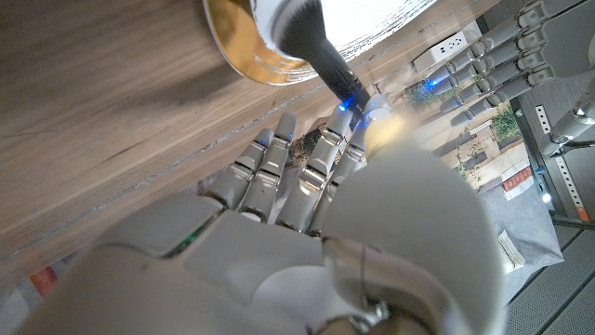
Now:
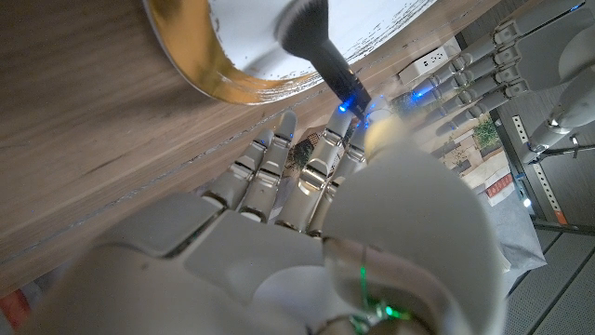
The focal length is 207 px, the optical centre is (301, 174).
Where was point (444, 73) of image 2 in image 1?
[462, 60]
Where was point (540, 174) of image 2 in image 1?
[563, 168]
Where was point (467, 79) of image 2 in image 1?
[486, 66]
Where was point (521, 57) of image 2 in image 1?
[547, 41]
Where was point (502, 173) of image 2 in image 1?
[520, 166]
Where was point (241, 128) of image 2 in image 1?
[252, 117]
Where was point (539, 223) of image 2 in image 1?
[559, 219]
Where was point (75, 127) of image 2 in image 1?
[98, 114]
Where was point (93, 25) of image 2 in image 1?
[114, 13]
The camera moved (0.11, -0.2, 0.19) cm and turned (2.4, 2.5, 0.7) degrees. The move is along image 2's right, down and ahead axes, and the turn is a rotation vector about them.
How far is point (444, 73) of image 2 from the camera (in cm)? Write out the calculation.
In image 1: (462, 60)
Lens distortion: small, but non-square pixels can throw off triangulation
Depth by eye ~ 27.4 cm
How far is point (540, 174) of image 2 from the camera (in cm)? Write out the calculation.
In image 1: (563, 168)
Lens distortion: small
Corrected for the turn = (563, 168) rotated by (-2.4, -2.5, -0.7) degrees = (541, 174)
Disparity in x = 541 - 540 = 1 px, too small to triangulate
Depth by eye ~ 153.0 cm
